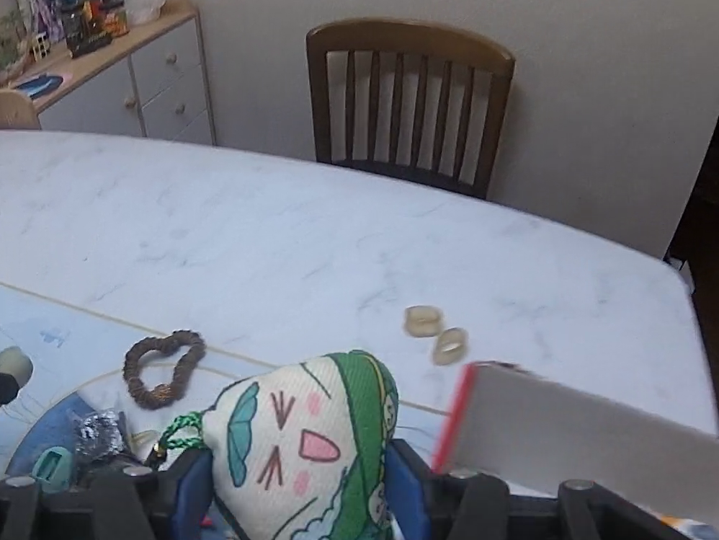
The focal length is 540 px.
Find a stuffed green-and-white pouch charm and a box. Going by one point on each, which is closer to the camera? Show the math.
Stuffed green-and-white pouch charm: pixel (297, 439), depth ~ 12.9 cm
Box: pixel (517, 426), depth ~ 31.4 cm
Comparison: 12.9 < 31.4
Closer to the camera: stuffed green-and-white pouch charm
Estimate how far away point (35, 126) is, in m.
0.82
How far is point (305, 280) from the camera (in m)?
0.51
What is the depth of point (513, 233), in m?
0.55
